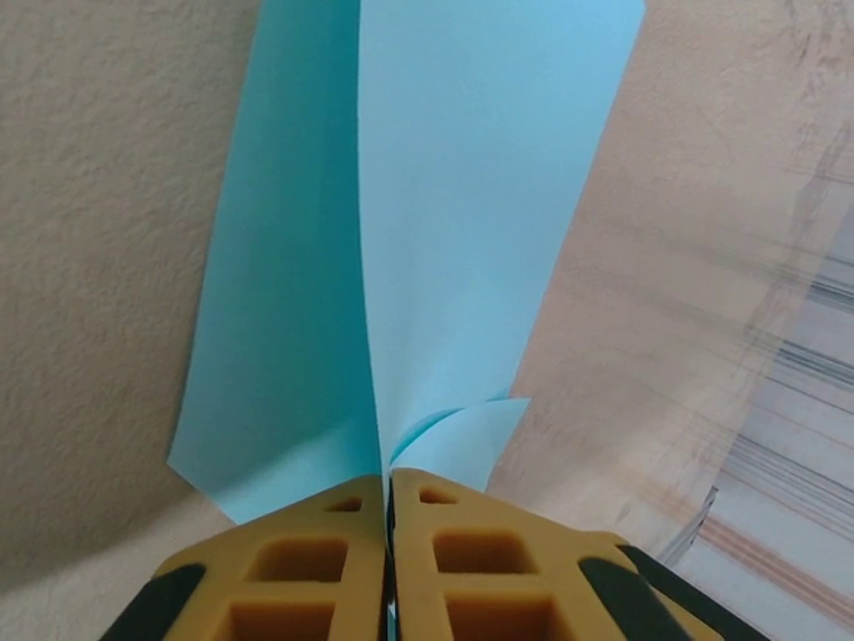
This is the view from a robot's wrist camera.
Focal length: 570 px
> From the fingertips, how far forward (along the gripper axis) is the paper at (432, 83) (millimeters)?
30 mm from the fingertips.
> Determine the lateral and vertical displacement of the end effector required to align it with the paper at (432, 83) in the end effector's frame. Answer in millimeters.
Move 7 mm right and 61 mm up.
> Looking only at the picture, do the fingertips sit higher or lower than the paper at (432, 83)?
In the picture, the fingertips appear lower than the paper at (432, 83).
